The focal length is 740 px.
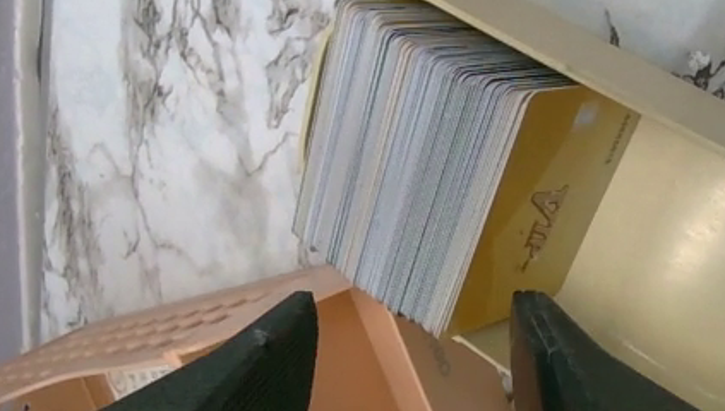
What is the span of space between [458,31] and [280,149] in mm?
138

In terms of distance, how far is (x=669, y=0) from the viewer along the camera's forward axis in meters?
0.207

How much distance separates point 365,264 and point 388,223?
0.062 ft

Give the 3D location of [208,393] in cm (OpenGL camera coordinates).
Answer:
(-1.9, -2.3, -9.3)

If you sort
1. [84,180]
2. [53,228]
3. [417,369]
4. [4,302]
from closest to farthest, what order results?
[417,369] → [84,180] → [53,228] → [4,302]

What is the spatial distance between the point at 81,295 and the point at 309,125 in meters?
0.320

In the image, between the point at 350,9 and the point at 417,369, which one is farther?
the point at 417,369

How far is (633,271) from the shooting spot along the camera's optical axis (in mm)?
238

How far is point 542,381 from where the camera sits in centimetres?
10.4

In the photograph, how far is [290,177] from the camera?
1.107ft

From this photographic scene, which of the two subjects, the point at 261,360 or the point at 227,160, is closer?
the point at 261,360

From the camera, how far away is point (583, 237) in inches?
9.69

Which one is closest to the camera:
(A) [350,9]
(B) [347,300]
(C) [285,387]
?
(C) [285,387]

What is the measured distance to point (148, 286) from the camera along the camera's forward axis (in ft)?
1.474

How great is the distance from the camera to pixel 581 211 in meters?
0.234

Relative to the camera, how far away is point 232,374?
100 mm

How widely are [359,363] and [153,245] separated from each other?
0.536ft

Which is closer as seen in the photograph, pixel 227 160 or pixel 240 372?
pixel 240 372

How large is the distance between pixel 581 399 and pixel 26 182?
1.605 ft

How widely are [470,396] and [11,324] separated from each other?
0.437 metres

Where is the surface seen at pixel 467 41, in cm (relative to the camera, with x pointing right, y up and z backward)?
(3.0, 4.7, -21.2)

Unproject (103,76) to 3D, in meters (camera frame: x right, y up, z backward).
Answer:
(-0.134, 0.068, -0.408)

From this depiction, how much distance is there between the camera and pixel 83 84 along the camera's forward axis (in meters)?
0.424
